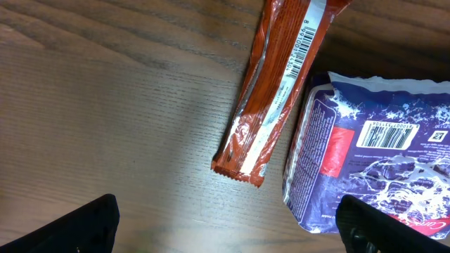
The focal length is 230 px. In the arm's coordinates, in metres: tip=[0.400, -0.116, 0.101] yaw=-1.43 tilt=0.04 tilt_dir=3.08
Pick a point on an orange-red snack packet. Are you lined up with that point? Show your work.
Orange-red snack packet: at (296, 20)
Going straight down, the gripper lands at: (227, 103)
Offset right in the image ≈ 0.042 m
Offset up in the image ≈ 0.067 m
Image right, in the arm's axes = (cos(yaw), sin(yaw)) = (cos(-1.43), sin(-1.43)) = (0.140, -0.990)
Image up, in the arm's axes = (-sin(yaw), cos(yaw)) = (0.990, 0.140)
Move = offset right * image right + offset up * image up = 0.042 * (0.140, -0.990) + 0.067 * (0.990, 0.140) = (0.072, -0.032) m
Goal = tip + move = (0.400, -0.116) + (0.072, -0.032) = (0.472, -0.148) m
Length of the move = sqrt(0.072^2 + (-0.032)^2) = 0.079 m
Lined up (within 0.02 m)? 0.079 >= 0.02, so no
